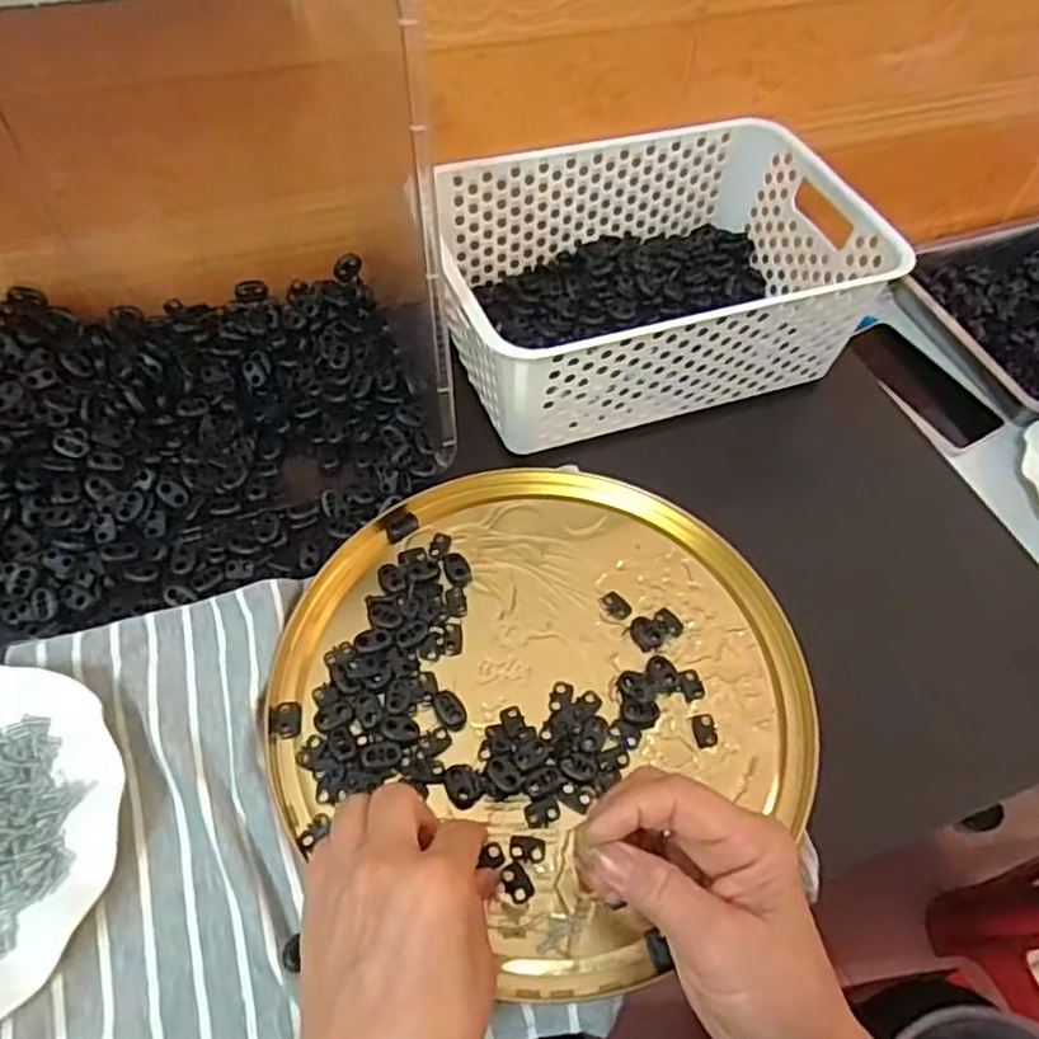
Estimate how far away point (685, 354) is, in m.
0.52
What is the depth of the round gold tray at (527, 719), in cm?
43.8
